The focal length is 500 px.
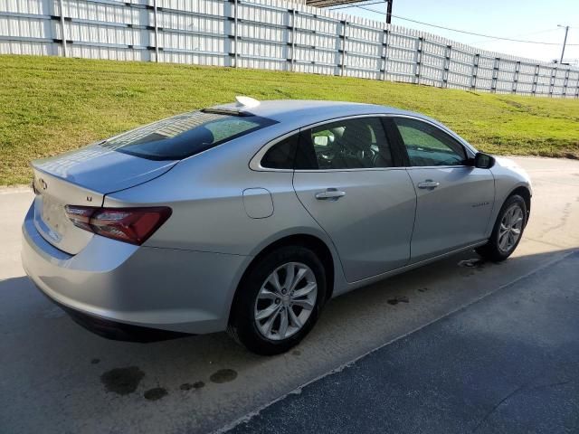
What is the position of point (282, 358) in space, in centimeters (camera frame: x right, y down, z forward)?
(-4, 87, 309)

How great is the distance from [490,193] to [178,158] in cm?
294

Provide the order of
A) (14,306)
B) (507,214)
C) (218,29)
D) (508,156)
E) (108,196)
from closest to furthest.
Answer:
(108,196) → (14,306) → (507,214) → (508,156) → (218,29)

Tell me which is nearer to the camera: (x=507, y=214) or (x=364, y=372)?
(x=364, y=372)

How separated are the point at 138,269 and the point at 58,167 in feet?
3.18

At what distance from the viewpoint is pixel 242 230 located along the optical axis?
269cm

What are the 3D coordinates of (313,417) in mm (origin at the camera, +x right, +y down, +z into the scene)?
(121, 1014, 2533)

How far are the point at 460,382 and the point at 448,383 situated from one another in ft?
0.27

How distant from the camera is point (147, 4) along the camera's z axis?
14.4 meters

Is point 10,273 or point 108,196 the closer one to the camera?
point 108,196

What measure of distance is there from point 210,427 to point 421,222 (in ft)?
7.13

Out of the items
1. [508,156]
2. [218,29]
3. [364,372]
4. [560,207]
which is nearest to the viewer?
[364,372]

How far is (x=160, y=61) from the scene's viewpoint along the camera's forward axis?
609 inches

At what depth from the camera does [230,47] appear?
16.9 meters

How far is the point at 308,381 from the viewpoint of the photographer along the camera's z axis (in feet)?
9.34

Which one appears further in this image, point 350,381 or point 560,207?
point 560,207

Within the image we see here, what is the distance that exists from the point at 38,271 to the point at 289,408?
5.11 ft

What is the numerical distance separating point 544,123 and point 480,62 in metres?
11.4

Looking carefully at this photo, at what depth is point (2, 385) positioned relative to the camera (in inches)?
106

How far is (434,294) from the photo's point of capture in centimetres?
413

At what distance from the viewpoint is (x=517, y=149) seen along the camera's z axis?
13680 mm

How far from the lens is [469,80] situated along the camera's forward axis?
2969 cm

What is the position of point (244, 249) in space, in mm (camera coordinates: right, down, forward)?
(-242, 174, 2709)
